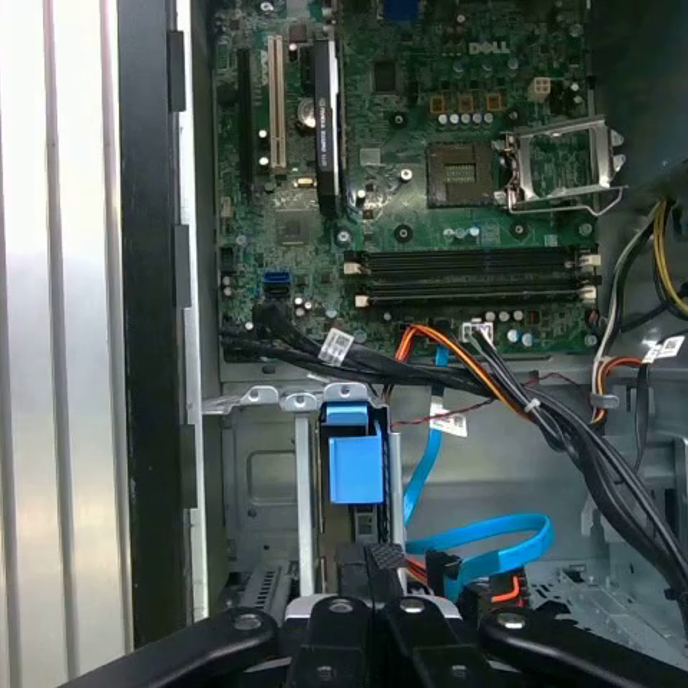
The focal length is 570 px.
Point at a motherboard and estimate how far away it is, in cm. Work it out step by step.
Pixel: (404, 165)
Opposite edges: (217, 177), (609, 177)
Apparent span = 609 - 217 = 392 px
Real span ≈ 24.4 cm
Depth = focal length × real span / apparent span = 570 × 24.4 / 392 = 35.5 cm
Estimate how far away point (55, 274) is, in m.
0.389
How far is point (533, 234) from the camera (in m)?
0.366
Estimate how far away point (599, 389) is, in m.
0.340
